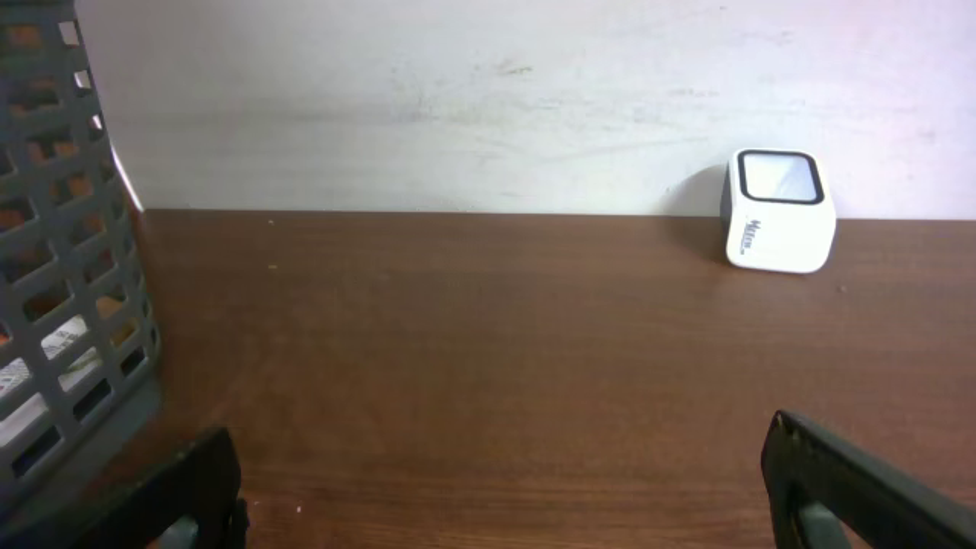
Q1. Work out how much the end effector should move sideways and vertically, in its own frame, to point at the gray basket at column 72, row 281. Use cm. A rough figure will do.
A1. Shift 22 cm to the left and 4 cm down.

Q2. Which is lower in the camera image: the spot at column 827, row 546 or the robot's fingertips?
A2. The spot at column 827, row 546 is lower in the camera image.

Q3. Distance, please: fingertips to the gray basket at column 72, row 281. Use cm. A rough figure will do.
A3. 27 cm, roughly.

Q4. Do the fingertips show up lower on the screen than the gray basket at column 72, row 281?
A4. Yes.

